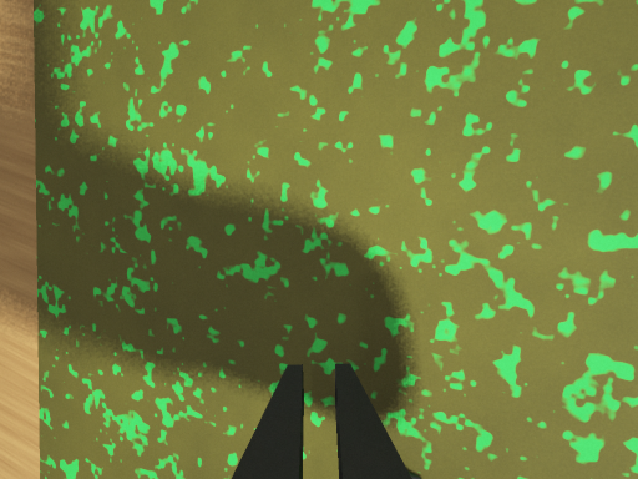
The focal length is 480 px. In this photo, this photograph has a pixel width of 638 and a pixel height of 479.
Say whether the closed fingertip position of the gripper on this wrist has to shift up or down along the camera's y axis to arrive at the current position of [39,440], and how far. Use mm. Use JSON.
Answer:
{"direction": "down", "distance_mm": 55}

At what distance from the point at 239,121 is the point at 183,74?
0.096 ft

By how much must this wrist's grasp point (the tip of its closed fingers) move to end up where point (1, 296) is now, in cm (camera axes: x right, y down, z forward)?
(-15.3, -1.5, 8.5)

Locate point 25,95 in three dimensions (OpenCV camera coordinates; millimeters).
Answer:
(-127, -62, 208)

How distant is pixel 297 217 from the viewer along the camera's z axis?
0.538ft

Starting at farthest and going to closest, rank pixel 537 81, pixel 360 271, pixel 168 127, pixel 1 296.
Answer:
pixel 1 296 → pixel 168 127 → pixel 360 271 → pixel 537 81

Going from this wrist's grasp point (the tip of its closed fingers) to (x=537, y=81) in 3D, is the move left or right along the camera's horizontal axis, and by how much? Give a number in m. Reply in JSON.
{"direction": "right", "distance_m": 0.059}

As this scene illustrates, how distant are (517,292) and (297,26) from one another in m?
0.107

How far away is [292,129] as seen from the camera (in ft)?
0.527

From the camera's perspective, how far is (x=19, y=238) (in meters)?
0.221

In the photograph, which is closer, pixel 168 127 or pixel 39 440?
pixel 168 127

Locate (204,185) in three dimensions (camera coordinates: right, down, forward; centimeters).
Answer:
(-4.2, -2.0, 17.7)

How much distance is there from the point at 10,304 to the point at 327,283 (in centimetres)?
16.5

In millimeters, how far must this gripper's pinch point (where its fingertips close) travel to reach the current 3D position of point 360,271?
37

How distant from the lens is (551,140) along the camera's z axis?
13.1 cm

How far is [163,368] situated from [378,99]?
0.135m

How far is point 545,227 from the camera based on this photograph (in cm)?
13.4

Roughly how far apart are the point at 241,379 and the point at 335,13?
13.2 centimetres

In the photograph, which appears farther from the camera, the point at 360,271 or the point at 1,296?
the point at 1,296

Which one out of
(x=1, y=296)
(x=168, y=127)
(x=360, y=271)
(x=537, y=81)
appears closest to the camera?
(x=537, y=81)

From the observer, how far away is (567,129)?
0.424 feet

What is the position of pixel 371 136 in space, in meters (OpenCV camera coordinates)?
(0.017, -0.032, 0.150)

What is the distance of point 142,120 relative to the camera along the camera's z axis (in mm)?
184

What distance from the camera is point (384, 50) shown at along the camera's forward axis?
0.146 m

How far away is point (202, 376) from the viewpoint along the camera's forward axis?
0.189 meters

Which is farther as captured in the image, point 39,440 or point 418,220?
point 39,440
